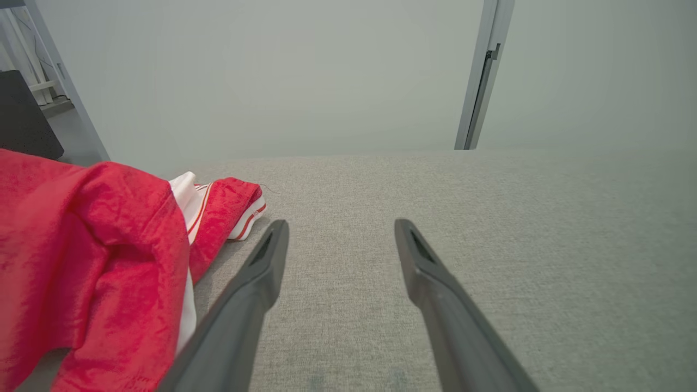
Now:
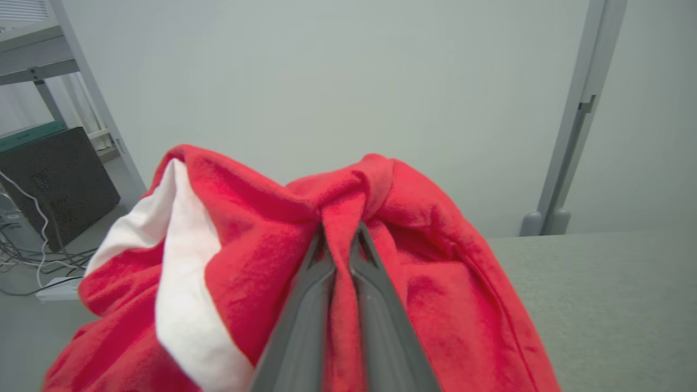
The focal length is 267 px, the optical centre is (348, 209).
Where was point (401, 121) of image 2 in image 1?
[338, 59]
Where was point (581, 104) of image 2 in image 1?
[489, 52]
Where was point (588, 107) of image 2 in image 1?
[495, 55]
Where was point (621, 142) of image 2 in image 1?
[525, 92]
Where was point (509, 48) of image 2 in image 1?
out of view
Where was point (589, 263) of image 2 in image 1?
[461, 158]
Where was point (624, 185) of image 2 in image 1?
[529, 131]
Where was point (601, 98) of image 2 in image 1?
[505, 48]
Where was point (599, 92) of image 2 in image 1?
[503, 42]
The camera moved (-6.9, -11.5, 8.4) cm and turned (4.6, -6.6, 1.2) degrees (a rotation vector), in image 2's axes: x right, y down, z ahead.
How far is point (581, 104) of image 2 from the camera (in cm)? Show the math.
Same point in image 1: (489, 52)
Lens distortion: too large to triangulate
Depth by eye ~ 52.1 cm
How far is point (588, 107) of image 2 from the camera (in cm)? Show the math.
Same point in image 1: (495, 55)
Lens distortion: too large to triangulate
Depth by eye ~ 52.2 cm
